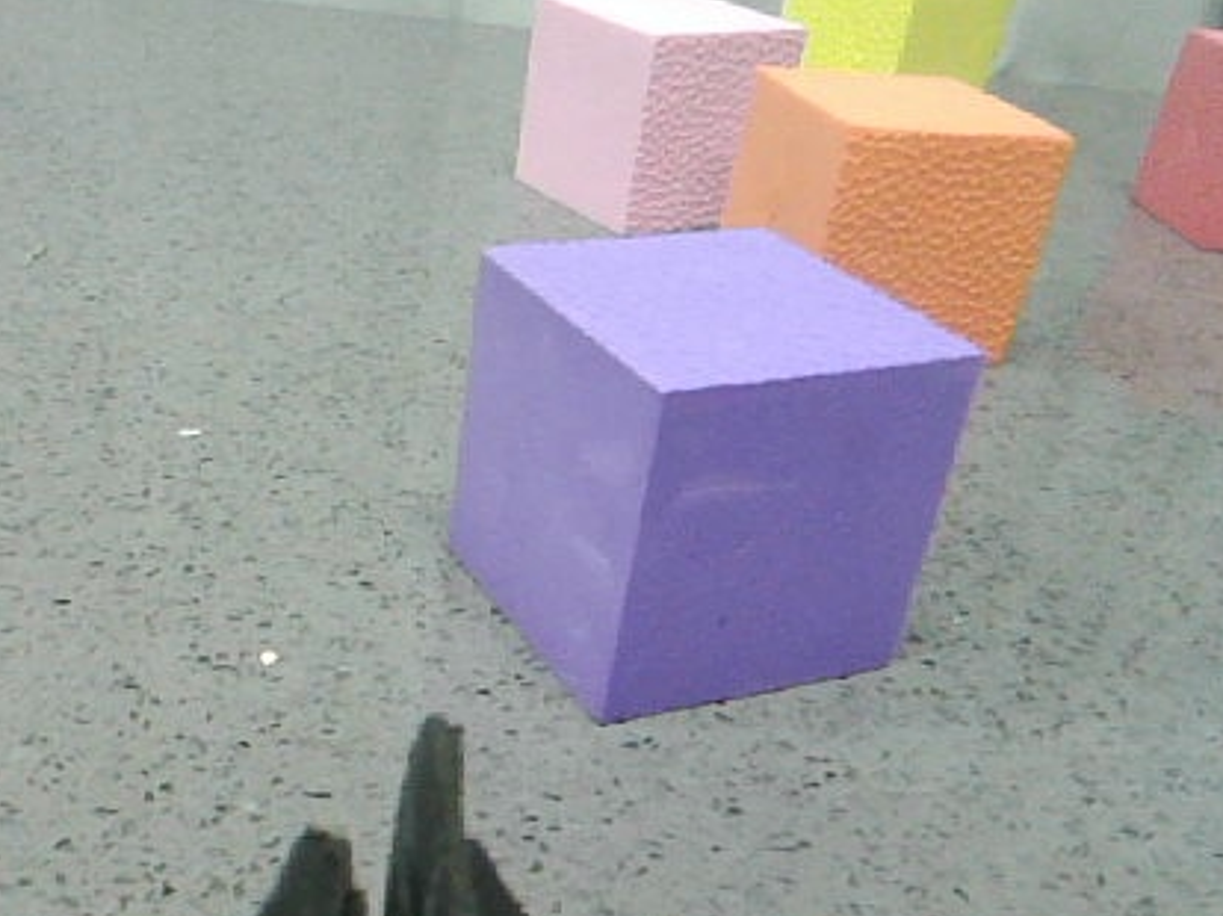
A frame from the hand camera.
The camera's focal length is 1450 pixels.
Query: I'm curious how wide the purple cube is.
A: 2.2 inches B: 3.2 inches
Result: B
Query: Compute the depth of the purple cube in camera coordinates.
A: 14.5 inches B: 25.4 inches C: 8.3 inches D: 4.7 inches
Result: C
